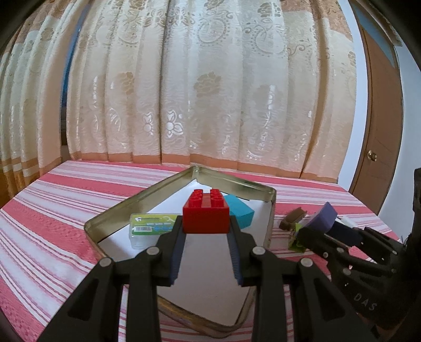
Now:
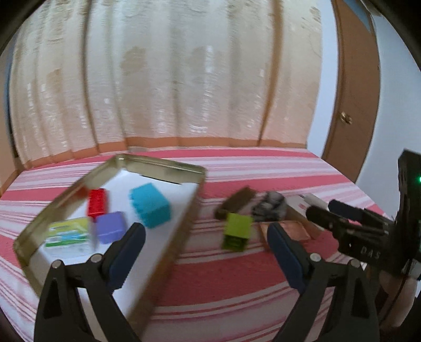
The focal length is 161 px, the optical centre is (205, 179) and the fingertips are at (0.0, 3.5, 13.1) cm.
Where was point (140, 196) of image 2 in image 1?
[228, 202]
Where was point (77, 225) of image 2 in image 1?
[169, 218]
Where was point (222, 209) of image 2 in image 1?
[286, 222]
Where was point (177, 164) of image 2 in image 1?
[250, 183]
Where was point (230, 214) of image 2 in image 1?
[295, 226]
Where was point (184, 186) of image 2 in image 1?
[252, 202]
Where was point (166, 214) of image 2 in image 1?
[249, 219]
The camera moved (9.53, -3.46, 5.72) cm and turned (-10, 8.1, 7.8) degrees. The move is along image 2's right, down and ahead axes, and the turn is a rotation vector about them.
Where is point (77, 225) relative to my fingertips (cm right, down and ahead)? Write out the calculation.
Same point in image 1: (169, 218)
Lens distortion: too large to triangulate
Depth ≈ 15.8 cm
Right of the camera ≈ -17.2 cm
Down from the camera ≈ 6.0 cm
From the fingertips = (right, down, depth) - fingertips = (-17.2, 6.0, 15.8) - (0.0, 3.5, 13.1) = (-17.2, 2.5, 2.7) cm
If I closed now, would that point be between the fingertips? no
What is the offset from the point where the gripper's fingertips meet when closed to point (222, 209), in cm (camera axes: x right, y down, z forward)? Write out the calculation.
Same point in image 1: (286, 222)
Lens distortion: too large to triangulate
Depth ≈ 24.1 cm
Right of the camera = (x - centre x) · depth / focal length = (222 - 205) · 24.1 / 161 = 2.5 cm
Down from the camera = (y - centre y) · depth / focal length = (209 - 179) · 24.1 / 161 = 4.5 cm
From the fingertips = (right, down, depth) - fingertips = (2.5, 4.5, 24.1) - (0.0, 3.5, 13.1) = (2.5, 1.0, 11.0) cm
If I closed now, would that point be between the fingertips? no
